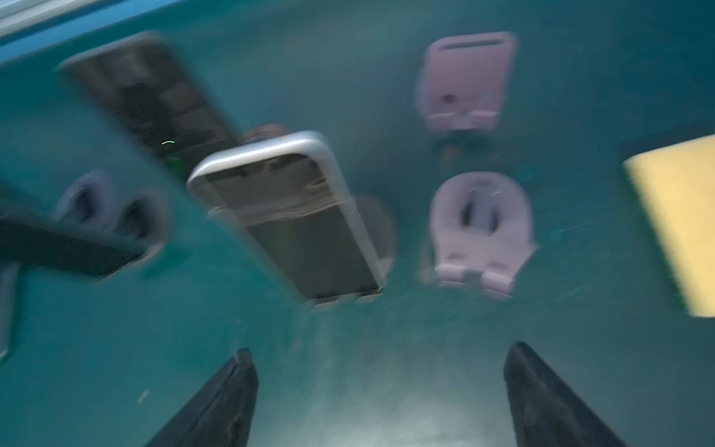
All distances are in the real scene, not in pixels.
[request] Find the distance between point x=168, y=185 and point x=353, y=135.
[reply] Approx. 22.6 cm
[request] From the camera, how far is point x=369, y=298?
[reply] Approx. 29.6 cm
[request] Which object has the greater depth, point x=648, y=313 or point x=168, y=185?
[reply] Point x=168, y=185
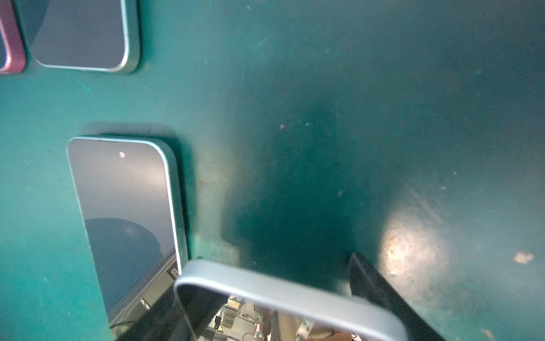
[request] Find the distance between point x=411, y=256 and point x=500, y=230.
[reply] Approx. 3.4 cm
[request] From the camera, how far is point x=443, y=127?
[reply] Approx. 7.6 cm
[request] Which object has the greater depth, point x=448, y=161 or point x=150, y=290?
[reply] Point x=150, y=290
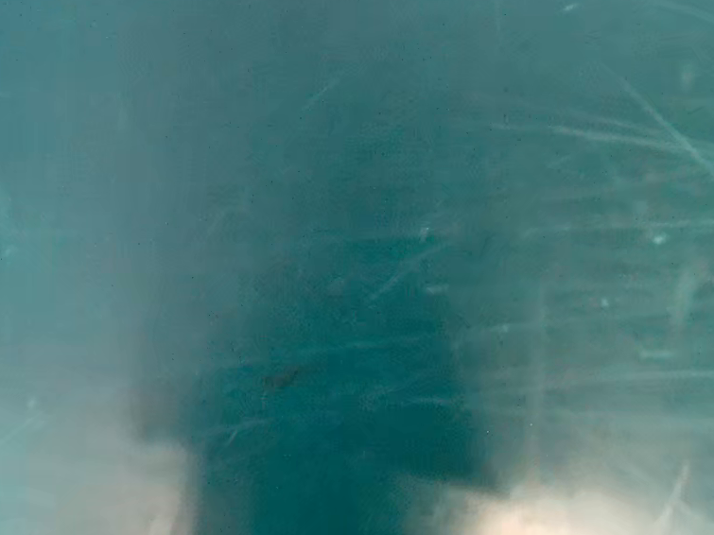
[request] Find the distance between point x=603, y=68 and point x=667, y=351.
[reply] Approx. 4.3 cm
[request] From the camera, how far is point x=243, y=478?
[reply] Approx. 11.5 cm
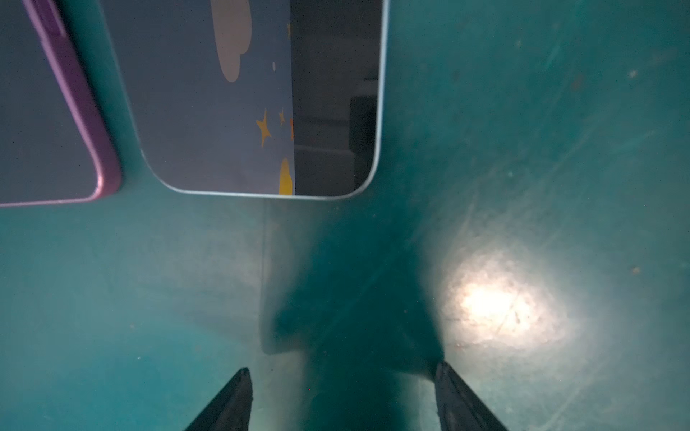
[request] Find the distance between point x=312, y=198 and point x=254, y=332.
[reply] Approx. 6.1 cm
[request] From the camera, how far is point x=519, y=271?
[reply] Approx. 7.6 cm
